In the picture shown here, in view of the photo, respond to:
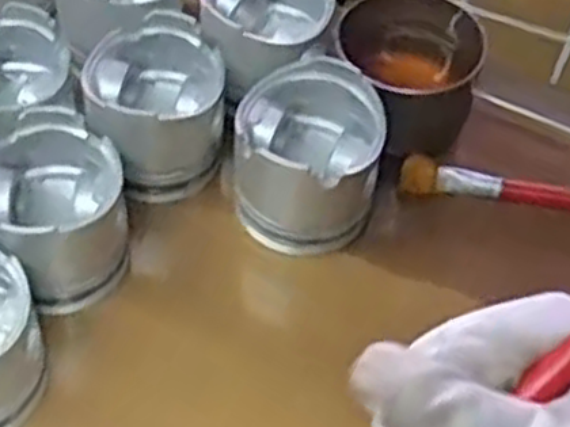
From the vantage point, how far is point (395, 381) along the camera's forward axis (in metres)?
0.255

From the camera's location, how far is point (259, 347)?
1.973 ft

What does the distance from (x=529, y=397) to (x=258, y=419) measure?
1.067 feet

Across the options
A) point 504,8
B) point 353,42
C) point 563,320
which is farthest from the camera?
point 504,8

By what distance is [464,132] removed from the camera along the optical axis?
720mm

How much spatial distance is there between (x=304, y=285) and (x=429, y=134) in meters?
0.175

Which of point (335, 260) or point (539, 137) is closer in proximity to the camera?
point (335, 260)

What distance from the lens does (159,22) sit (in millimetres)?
622

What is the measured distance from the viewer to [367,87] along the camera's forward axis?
605 millimetres

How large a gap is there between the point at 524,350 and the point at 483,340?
0.011 meters

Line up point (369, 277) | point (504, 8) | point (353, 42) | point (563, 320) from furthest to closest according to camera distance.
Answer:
point (504, 8), point (353, 42), point (369, 277), point (563, 320)

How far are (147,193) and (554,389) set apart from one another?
41.1cm

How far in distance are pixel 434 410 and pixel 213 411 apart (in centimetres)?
33.8

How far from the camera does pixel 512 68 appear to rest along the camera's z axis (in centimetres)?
181.4

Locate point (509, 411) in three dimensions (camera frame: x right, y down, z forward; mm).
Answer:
(58, 51, 256)

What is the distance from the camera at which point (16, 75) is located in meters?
0.656

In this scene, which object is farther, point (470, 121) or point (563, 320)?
point (470, 121)

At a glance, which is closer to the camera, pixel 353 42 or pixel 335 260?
pixel 335 260

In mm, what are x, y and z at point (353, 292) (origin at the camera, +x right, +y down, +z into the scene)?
(43, 50, 615)

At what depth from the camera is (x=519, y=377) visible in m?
0.269

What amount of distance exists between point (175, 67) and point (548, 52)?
4.176ft

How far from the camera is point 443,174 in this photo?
2.170ft

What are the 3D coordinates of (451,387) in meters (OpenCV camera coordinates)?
(0.044, 0.046, 0.259)
